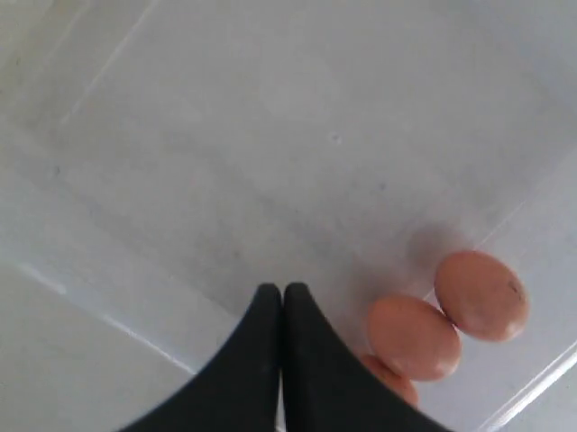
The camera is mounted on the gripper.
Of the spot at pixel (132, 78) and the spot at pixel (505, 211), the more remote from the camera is the spot at pixel (505, 211).
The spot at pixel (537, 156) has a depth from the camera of 0.264 m.
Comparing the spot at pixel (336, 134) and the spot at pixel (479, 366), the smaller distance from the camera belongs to the spot at pixel (336, 134).
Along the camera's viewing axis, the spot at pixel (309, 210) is 0.255 m out.
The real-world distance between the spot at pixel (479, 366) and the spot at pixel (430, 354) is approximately 0.092 m.
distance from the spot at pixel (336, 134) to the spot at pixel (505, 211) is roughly 0.116 m
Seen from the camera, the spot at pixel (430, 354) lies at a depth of 0.231 m.
